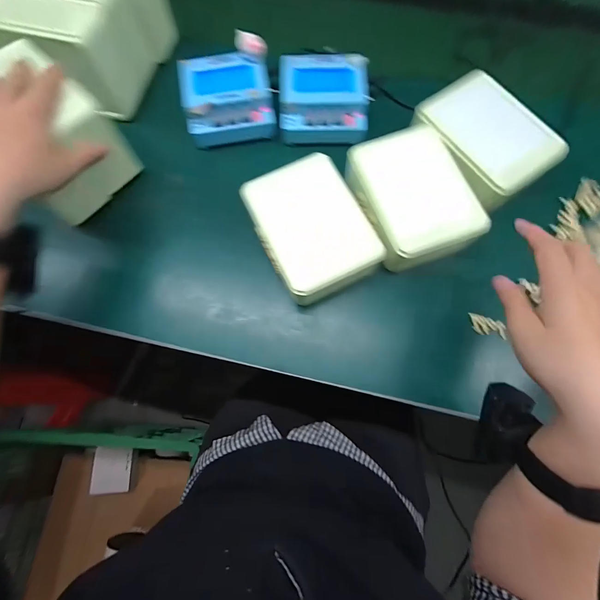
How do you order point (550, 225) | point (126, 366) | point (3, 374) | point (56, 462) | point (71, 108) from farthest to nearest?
point (126, 366)
point (56, 462)
point (3, 374)
point (550, 225)
point (71, 108)

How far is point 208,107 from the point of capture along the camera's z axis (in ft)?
1.219

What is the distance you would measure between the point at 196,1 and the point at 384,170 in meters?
0.535

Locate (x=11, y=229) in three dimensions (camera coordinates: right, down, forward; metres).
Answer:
(-0.244, -0.060, 0.261)

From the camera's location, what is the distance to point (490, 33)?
1.491ft

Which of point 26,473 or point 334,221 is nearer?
point 334,221

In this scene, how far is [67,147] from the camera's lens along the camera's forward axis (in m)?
0.291

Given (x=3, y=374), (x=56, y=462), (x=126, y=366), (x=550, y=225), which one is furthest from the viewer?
(x=126, y=366)

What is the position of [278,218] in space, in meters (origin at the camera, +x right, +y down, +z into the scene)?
(-0.023, -0.086, 0.326)

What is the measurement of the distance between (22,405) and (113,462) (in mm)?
265

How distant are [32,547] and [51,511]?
73 mm

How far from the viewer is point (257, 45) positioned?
380 millimetres

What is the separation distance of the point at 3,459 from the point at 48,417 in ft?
0.434

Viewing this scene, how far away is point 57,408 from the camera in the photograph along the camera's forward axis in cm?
84.4

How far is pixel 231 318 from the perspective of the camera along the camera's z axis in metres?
0.356

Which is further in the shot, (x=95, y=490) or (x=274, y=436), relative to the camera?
(x=95, y=490)

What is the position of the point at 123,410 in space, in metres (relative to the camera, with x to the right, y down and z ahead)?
(-0.570, 0.356, 0.992)

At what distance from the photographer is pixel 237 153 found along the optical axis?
0.412 m

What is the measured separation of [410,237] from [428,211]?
0.123 feet

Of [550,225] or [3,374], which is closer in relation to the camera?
[550,225]

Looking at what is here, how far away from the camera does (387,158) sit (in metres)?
0.345

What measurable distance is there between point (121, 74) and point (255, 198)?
0.868ft

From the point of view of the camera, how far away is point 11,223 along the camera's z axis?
26.0cm
